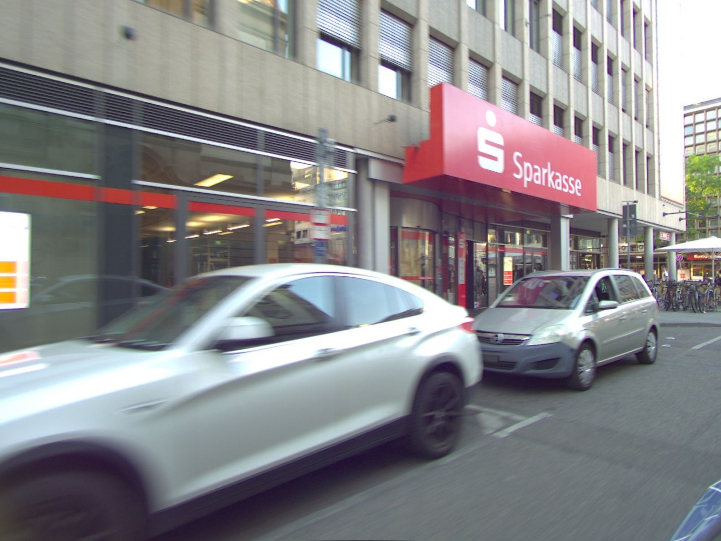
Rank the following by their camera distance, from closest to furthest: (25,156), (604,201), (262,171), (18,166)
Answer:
(18,166) → (25,156) → (262,171) → (604,201)

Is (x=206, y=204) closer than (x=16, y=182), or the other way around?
(x=16, y=182)

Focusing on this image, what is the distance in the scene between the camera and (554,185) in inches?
510

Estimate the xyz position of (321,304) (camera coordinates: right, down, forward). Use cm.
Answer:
(-29, 25, 337)

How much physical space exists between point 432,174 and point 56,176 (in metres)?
6.94

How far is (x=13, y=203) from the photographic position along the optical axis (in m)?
6.28

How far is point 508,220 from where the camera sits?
1966cm

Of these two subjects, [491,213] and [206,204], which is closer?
[206,204]

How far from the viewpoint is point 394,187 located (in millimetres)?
11236

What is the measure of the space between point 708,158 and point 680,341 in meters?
40.0

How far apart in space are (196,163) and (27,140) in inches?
113

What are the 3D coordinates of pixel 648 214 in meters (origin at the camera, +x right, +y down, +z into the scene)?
(14.28, -2.66, 22.03)

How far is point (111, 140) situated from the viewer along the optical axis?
21.5 feet

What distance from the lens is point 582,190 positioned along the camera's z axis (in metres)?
14.3

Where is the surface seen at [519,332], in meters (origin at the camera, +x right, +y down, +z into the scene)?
(2.10, 0.79, 5.89)

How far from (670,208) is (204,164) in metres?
25.5

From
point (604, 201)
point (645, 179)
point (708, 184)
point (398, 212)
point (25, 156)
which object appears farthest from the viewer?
point (708, 184)

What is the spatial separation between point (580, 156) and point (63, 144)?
543 inches

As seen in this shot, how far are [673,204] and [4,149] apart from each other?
2944 cm

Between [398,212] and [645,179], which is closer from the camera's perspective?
[398,212]

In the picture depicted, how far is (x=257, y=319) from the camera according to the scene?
4.22 m

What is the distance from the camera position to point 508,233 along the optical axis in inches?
949

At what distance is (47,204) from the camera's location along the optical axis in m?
6.56
